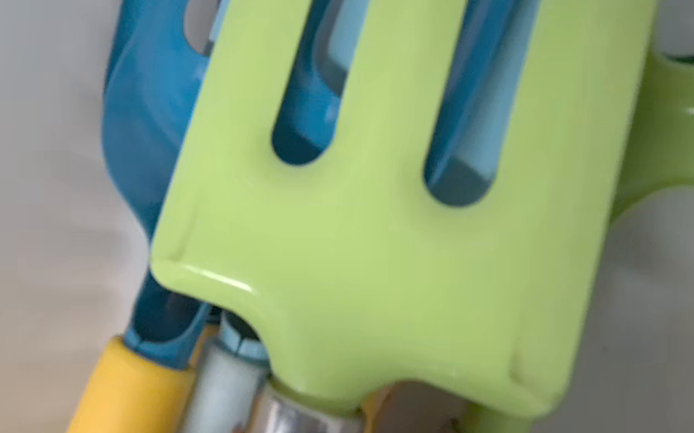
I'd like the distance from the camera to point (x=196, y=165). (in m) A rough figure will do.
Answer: Roughly 0.09 m from the viewpoint.
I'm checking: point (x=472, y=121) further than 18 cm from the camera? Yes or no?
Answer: No.
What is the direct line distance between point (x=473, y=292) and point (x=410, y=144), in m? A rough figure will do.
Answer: About 0.02 m apart.
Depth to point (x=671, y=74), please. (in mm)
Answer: Roughly 109 mm from the viewpoint.
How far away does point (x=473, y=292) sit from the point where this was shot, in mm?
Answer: Its depth is about 86 mm.
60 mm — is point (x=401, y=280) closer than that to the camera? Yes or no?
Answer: No.
